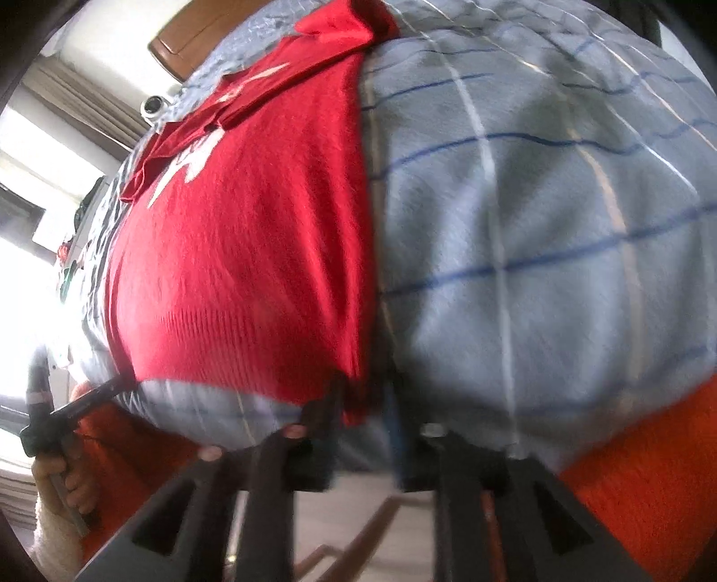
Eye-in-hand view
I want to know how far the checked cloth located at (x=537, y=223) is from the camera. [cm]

6.9cm.

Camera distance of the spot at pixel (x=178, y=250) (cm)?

13.1cm.

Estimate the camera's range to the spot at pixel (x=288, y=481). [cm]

6.1cm.

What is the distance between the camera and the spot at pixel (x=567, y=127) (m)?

0.064m.

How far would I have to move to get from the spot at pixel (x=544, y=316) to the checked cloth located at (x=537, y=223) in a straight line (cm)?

2.8cm.

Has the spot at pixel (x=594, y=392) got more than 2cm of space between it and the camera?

Yes.

